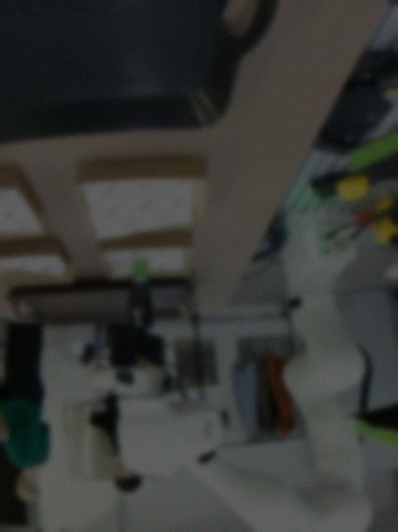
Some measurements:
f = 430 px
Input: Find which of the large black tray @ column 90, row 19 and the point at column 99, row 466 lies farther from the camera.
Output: The point at column 99, row 466.
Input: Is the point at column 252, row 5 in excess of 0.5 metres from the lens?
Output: No.
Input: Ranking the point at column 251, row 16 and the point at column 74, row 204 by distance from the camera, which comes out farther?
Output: The point at column 74, row 204.
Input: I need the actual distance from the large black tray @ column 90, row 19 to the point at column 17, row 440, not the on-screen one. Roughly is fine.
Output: 2.7 metres.
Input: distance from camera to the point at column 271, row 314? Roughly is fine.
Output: 4.6 metres.
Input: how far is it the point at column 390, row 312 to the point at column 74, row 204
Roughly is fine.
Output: 4.8 metres.
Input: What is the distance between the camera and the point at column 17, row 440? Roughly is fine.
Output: 2.4 metres.
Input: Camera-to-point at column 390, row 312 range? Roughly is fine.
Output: 4.6 metres.
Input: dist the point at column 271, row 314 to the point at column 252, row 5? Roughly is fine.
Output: 4.4 metres.
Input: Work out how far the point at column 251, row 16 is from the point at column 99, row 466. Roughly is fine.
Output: 4.3 metres.
